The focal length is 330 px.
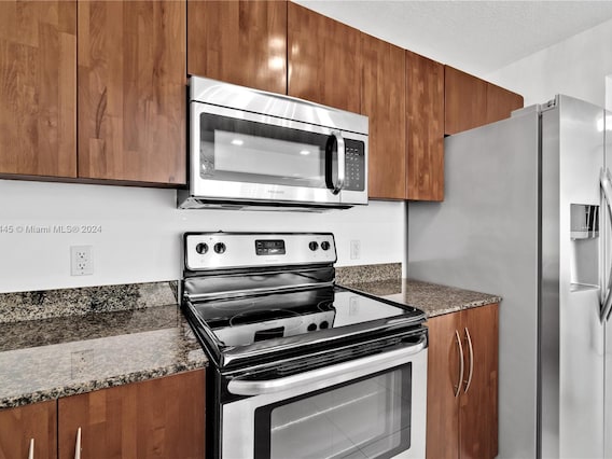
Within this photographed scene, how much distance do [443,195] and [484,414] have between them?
1194 mm

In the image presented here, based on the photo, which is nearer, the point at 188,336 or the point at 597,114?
the point at 188,336

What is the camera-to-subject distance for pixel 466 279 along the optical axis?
6.21 ft

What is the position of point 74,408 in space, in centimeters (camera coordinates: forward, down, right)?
(79, 42, -55)

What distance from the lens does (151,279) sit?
1483mm

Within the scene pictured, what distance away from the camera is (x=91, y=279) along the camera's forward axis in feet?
4.50

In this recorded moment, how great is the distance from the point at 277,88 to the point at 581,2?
2069 millimetres

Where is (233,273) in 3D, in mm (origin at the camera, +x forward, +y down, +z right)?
(1600, 210, -348)

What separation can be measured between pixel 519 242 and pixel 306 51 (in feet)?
4.48

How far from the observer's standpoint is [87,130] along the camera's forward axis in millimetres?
1092

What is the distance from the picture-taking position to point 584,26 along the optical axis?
7.49 feet

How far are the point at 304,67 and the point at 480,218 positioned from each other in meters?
1.21

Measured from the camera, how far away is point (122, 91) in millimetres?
1139

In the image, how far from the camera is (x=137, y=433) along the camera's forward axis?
0.86 m

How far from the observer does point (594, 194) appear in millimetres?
1578

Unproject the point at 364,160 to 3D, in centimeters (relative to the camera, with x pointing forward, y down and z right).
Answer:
(161, -34, 29)

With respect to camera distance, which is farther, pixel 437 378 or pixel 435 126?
pixel 435 126

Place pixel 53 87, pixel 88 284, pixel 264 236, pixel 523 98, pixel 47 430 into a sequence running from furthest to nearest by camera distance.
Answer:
pixel 523 98 > pixel 264 236 > pixel 88 284 > pixel 53 87 > pixel 47 430

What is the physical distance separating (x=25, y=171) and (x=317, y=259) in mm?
1279

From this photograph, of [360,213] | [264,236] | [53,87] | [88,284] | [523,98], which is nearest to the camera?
[53,87]

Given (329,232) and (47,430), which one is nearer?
(47,430)

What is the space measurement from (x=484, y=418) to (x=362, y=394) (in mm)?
909

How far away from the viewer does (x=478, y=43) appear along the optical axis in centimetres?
248
